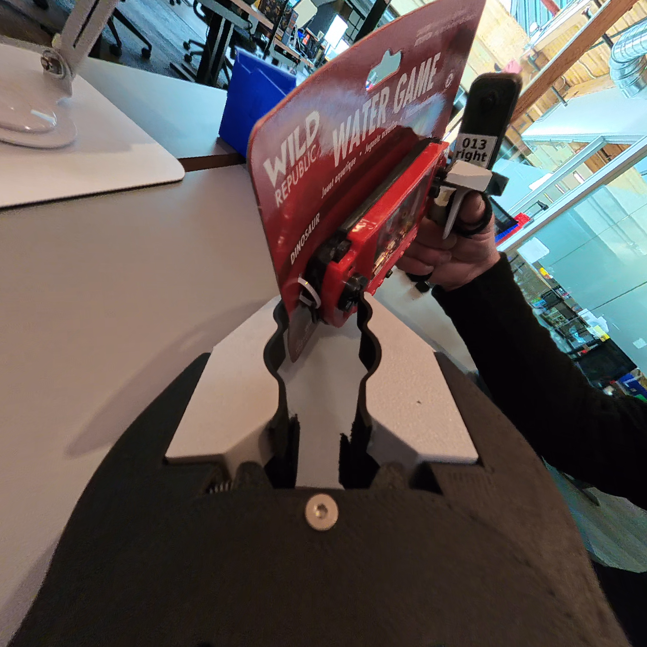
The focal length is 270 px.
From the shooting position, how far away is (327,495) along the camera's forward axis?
5.2cm

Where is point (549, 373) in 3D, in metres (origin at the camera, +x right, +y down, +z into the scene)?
(0.280, 0.062, 0.337)

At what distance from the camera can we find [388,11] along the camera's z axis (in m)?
4.961

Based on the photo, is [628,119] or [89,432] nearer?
[89,432]

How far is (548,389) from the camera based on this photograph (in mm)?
337

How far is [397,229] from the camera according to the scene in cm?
17.2

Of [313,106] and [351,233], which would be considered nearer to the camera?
[313,106]

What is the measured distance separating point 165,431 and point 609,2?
4587 millimetres

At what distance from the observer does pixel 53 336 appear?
0.143 meters

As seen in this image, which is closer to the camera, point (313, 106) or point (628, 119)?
point (313, 106)

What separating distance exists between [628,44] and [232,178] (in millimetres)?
4633

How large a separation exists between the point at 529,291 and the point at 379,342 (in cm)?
522.4

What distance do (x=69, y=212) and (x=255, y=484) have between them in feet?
0.779

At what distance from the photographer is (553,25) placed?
12.911 feet

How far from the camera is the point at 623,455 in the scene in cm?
31.4

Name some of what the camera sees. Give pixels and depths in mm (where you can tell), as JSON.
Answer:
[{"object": "blue bin", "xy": [255, 98], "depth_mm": 355}, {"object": "white zip tie", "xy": [309, 286]}, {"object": "red toy package", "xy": [350, 168], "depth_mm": 126}, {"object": "grey counter", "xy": [122, 297], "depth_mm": 177}]

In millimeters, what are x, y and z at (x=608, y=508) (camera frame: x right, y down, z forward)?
(2705, 1758, 2577)

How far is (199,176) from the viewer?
0.311 m
